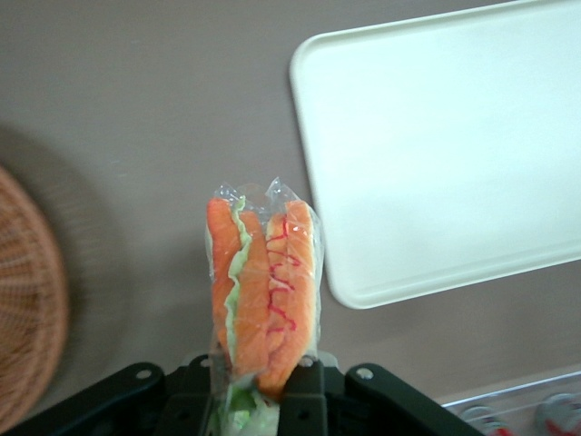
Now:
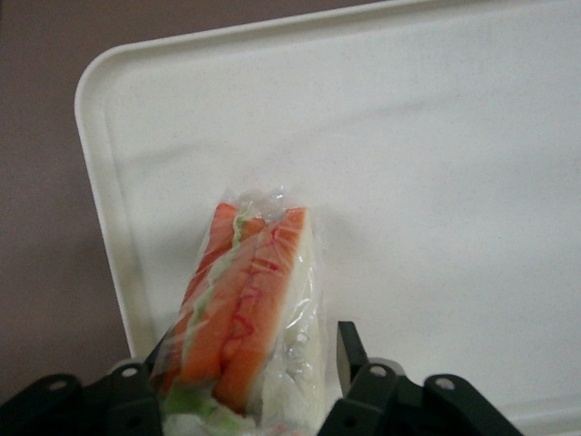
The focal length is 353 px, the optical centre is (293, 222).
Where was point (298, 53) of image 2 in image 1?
[410, 39]
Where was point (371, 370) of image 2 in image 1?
on the gripper
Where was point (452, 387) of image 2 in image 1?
on the gripper
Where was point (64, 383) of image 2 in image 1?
on the gripper
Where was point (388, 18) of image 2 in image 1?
[459, 20]
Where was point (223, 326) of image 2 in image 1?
moved
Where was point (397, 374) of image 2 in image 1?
on the gripper
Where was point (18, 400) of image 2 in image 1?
on the gripper
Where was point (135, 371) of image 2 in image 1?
on the gripper
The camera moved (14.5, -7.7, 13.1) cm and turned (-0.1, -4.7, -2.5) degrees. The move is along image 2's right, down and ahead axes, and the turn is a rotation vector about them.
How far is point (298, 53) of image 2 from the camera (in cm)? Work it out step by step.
Match in image 1: (410, 39)
Lens distortion: small
Corrected for the turn = (410, 39) rotated by (0.1, 4.7, 2.5) degrees = (452, 38)
Parallax in x = 452 - 298 = 154 px
Pixels from centre = 452 - 293 = 159 px
Depth = (focal length * move right - pixels from centre * move ahead) / parallax = (353 * 14.5 - 159 * 13.1) / 154 = (5118.5 - 2082.9) / 154 = 3035.6 / 154 = 19.7 cm
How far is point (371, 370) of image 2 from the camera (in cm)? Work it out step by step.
Match in image 1: it moves with the camera, so can't triangulate
Estimated depth ≈ 11.4 cm
